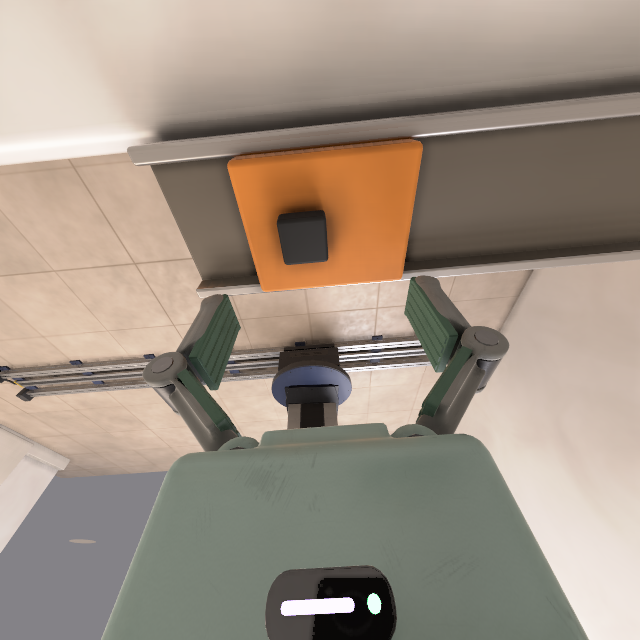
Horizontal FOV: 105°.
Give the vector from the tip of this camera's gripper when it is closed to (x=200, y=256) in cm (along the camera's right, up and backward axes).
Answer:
(-8.1, 3.4, -2.9)

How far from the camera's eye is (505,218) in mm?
156

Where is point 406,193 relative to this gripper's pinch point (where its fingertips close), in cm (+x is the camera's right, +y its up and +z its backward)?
(4.3, 5.3, 1.6)

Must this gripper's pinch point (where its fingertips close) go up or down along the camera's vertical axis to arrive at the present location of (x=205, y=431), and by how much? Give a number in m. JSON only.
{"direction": "down", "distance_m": 0.045}

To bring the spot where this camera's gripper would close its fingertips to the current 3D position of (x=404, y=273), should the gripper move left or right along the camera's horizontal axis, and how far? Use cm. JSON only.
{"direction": "right", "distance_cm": 5.7}

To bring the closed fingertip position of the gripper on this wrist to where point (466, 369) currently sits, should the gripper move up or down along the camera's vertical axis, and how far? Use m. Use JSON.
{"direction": "down", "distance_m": 0.026}

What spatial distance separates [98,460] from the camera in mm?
2379

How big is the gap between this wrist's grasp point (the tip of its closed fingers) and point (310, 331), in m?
1.226

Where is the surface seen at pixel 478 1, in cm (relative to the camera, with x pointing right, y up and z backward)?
(6.7, 13.6, -10.4)

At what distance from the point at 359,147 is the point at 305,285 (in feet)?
0.248

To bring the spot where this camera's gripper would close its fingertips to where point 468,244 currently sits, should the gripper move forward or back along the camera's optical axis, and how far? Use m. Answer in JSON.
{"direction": "forward", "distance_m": 0.030}

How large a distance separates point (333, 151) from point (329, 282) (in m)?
0.067

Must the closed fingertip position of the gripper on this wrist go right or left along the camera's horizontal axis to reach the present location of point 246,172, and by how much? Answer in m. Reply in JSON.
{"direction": "left", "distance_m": 0.034}

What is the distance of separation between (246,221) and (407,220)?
84 mm

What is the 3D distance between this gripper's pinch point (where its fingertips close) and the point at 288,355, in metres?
1.212

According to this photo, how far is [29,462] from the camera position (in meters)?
2.065

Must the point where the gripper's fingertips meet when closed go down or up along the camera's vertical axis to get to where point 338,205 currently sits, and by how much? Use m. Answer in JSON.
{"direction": "up", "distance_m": 0.048}

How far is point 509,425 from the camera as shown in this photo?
1389 mm

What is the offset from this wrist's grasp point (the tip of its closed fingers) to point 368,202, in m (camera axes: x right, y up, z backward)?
(0.024, 0.050, 0.014)

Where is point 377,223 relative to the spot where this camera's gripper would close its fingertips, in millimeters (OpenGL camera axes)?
(31, 42, 7)
